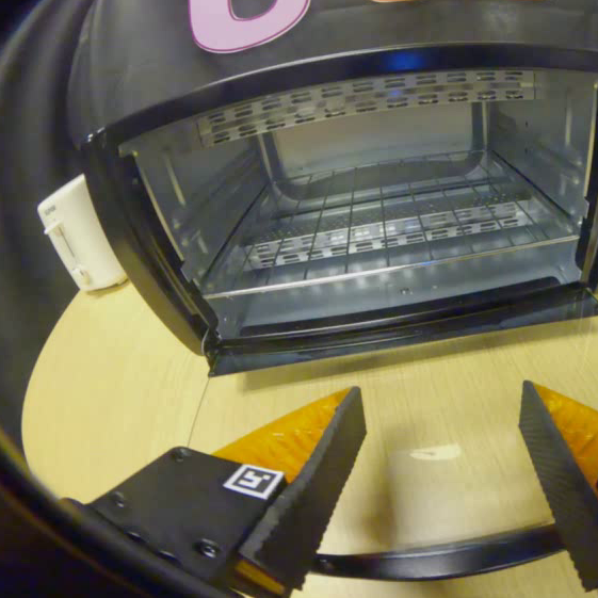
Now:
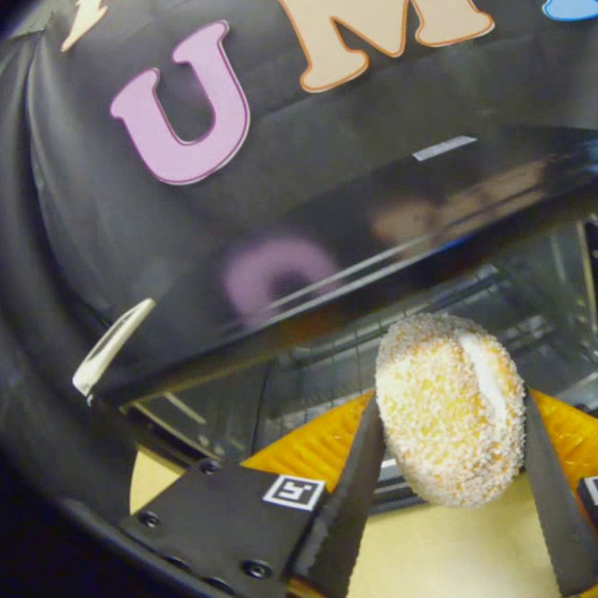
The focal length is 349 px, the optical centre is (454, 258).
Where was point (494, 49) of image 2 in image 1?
[545, 13]
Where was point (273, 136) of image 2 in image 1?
[321, 28]
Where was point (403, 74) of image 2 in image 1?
[458, 9]
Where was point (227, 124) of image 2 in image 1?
[284, 10]
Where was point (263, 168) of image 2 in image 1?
[300, 57]
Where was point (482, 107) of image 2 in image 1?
hidden
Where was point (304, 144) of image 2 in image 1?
[346, 44]
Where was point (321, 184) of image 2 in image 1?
hidden
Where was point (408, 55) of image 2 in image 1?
out of view
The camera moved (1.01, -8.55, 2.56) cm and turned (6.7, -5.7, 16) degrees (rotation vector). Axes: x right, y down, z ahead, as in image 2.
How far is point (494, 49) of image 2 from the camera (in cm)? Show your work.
Match in image 1: (545, 13)
Lens distortion: too large to triangulate
Depth ≈ 49.4 cm
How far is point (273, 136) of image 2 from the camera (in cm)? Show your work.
Match in image 1: (321, 28)
Lens distortion: too large to triangulate
Depth ≈ 47.1 cm
